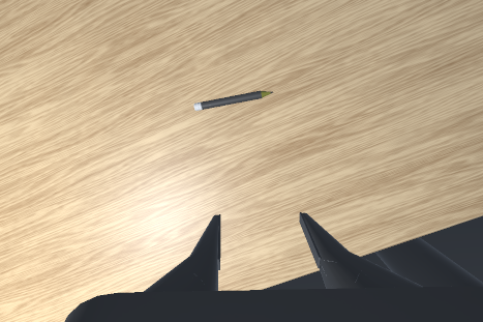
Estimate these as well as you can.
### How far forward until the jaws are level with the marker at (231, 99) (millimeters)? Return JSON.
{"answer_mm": 287}

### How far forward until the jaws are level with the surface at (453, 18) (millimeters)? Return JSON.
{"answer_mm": 288}

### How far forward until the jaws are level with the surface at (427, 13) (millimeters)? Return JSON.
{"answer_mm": 294}

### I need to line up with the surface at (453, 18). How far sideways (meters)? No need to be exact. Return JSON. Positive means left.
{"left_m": -0.28}

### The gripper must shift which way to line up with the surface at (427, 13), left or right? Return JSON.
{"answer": "right"}

